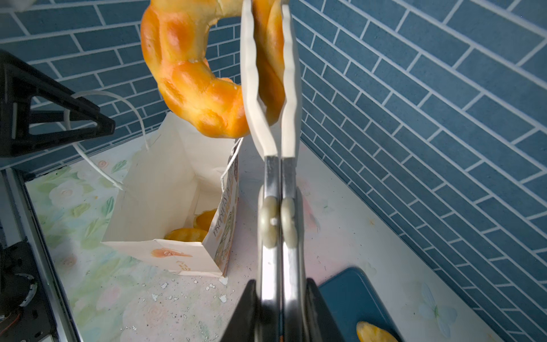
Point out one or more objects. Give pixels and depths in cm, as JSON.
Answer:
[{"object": "paper bag", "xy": [166, 183], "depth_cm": 34.9}]

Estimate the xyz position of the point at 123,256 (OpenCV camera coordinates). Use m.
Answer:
(-0.351, 0.164, 0.436)

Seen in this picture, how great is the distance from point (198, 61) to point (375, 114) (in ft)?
1.567

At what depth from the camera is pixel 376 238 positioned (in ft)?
1.891

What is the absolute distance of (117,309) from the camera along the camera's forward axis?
39.0 cm

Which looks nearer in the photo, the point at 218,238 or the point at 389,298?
the point at 218,238

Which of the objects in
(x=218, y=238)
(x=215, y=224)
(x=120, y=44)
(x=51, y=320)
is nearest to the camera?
(x=215, y=224)

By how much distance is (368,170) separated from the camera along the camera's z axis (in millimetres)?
588

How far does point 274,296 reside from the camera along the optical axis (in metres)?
0.071

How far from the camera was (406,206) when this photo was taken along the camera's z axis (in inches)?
21.70

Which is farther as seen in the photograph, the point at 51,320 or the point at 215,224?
the point at 51,320

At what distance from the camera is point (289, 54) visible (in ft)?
0.357

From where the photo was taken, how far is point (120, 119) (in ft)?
1.905

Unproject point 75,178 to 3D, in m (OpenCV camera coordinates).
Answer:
(-0.530, -0.002, 0.501)

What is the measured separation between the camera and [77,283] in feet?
1.310

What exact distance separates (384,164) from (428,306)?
36.9cm

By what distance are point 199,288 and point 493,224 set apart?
0.654 metres

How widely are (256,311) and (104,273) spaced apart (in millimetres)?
519
